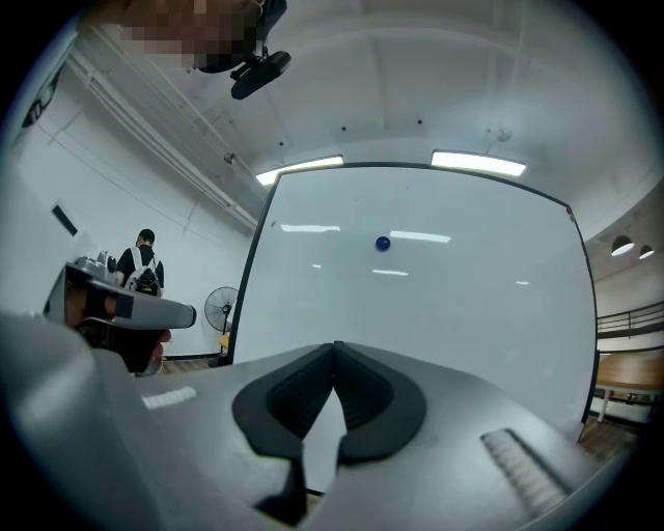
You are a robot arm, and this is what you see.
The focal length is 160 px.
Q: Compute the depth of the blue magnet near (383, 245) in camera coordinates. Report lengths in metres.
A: 0.317m
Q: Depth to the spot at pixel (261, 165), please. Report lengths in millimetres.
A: 2479mm
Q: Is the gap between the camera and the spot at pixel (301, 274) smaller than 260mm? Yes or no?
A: no
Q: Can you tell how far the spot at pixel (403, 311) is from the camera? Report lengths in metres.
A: 0.273m
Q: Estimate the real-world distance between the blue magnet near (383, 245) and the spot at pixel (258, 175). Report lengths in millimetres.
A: 2155mm
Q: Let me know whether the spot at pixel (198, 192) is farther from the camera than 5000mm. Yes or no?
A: no
